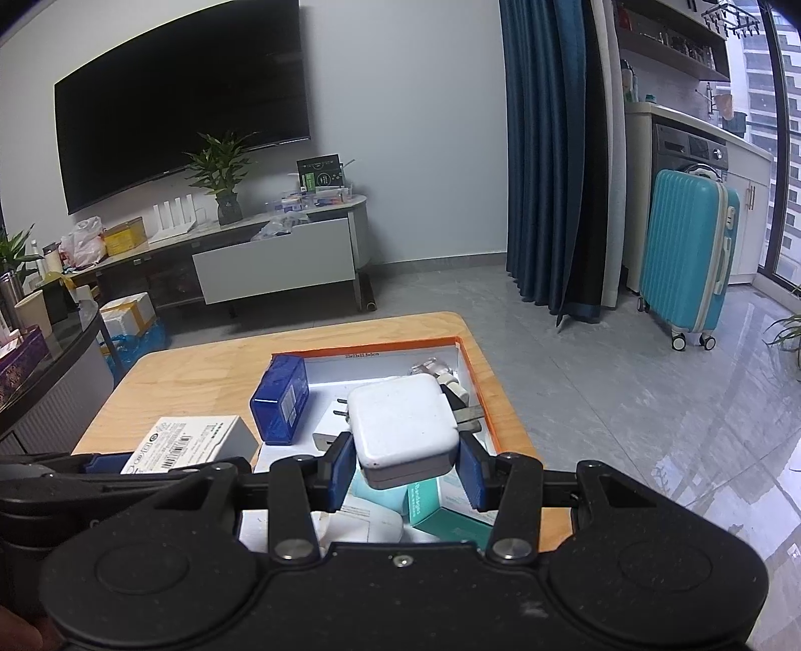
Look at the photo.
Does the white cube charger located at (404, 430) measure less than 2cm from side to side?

No.

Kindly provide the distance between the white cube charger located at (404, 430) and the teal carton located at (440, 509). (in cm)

9.5cm.

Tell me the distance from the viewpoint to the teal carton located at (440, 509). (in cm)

20.0cm.

